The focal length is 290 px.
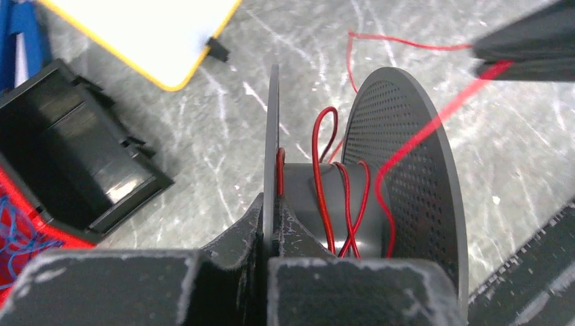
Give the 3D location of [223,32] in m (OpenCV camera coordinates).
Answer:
(-0.090, -0.189, 0.416)

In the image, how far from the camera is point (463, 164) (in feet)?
1.377

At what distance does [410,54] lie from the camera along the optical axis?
1.406ft

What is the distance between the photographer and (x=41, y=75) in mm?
319

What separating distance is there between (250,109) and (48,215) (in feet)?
0.859

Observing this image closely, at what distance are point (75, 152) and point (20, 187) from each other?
9.2 centimetres

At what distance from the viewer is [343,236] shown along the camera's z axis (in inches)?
6.01

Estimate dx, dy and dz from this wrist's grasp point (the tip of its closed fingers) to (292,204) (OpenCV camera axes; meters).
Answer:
(0.009, 0.003, 0.007)

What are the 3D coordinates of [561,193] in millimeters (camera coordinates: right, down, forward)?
(403, 42, 424)

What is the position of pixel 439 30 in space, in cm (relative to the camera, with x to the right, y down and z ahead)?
(22.9, -20.0, 43.4)

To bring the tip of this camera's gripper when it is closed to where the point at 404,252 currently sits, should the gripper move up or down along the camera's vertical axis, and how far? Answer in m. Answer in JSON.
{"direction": "down", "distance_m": 0.023}

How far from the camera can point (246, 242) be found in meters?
0.085

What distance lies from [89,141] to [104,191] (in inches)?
2.82

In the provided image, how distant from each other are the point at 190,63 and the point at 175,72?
24mm

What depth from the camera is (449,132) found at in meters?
0.422

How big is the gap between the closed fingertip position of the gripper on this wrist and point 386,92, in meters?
0.085

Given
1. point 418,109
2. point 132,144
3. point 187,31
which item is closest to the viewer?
point 418,109

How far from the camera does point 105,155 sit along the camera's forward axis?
39.3 centimetres

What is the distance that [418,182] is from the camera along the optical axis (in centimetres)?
12.3

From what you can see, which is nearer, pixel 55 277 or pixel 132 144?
pixel 55 277

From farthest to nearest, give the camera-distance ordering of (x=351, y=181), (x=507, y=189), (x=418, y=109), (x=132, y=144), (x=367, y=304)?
(x=507, y=189) → (x=132, y=144) → (x=351, y=181) → (x=418, y=109) → (x=367, y=304)

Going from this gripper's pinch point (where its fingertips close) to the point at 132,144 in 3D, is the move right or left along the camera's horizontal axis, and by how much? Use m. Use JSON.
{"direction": "left", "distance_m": 0.164}

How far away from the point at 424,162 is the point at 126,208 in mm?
350

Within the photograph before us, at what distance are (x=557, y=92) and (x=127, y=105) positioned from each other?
629 millimetres

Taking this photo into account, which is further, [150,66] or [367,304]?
[150,66]

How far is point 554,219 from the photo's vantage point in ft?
1.379

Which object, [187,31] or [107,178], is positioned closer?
[187,31]
